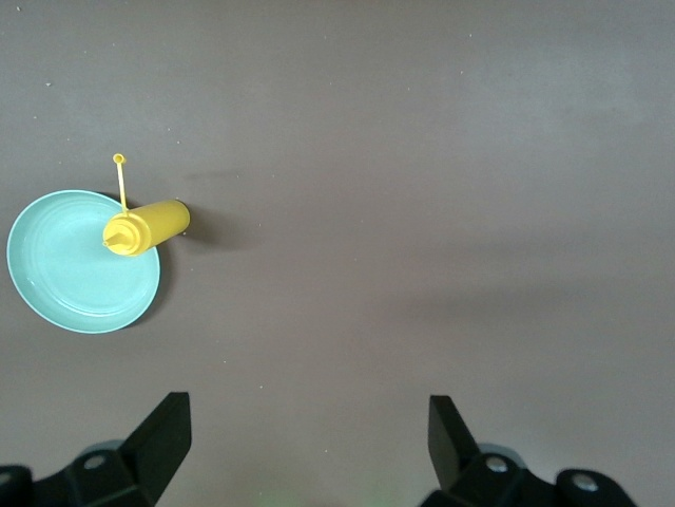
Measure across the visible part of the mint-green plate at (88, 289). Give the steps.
True size ≈ 19.7 cm
Edges: (32, 203), (130, 323)
Size in pixels = √((130 - 32)² + (323 - 203)²) = 155 px
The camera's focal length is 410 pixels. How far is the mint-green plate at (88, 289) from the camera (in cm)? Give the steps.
Depth = focal length × true size / size in pixels = 410 × 19.7 / 155 = 52.1 cm
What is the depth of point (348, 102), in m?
0.531
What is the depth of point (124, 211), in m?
0.421
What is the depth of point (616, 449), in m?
0.644
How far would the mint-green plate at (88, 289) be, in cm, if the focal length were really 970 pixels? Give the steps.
Depth = focal length × true size / size in pixels = 970 × 19.7 / 155 = 123.3 cm
